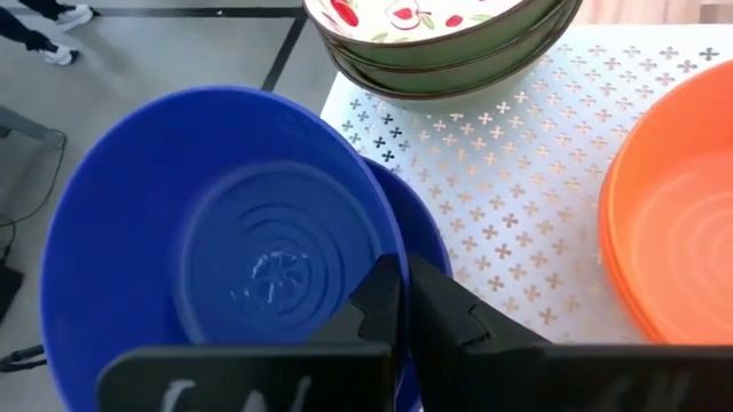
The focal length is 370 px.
Distance to point (167, 52) exceeds distance to the top blue bowl at (219, 242) by how much? -> About 1.909 m.
Distance to point (37, 277) exceeds distance to point (254, 315) by how much? -> About 1.586 m.
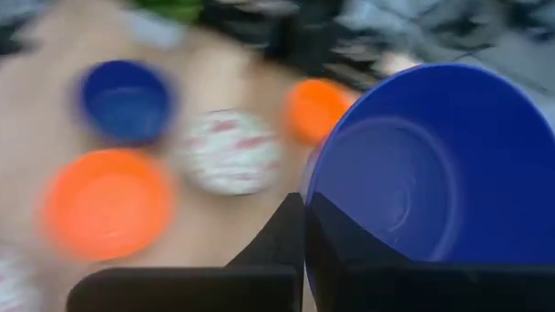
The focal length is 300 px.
Distance to point (34, 184) exceeds distance to the bowl at (443, 166) by how much? -> About 0.166 m.
Distance to point (109, 34) exceeds distance to point (9, 251) by how much? -> About 0.144 m.
